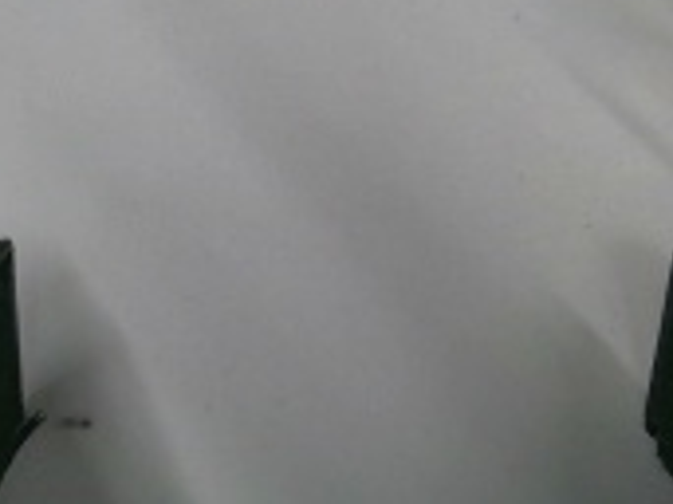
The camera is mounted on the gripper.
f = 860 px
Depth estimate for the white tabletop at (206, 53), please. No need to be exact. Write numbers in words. Five inches
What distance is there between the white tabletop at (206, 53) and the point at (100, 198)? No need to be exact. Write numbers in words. One inch
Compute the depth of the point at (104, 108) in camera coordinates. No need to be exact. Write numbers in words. Five inches
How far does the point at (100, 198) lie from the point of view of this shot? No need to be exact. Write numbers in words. Five inches
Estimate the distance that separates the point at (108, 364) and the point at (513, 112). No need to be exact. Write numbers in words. Three inches
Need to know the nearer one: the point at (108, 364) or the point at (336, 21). The point at (108, 364)
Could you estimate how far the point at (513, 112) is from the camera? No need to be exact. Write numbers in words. Five inches
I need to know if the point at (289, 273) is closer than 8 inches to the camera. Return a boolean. True
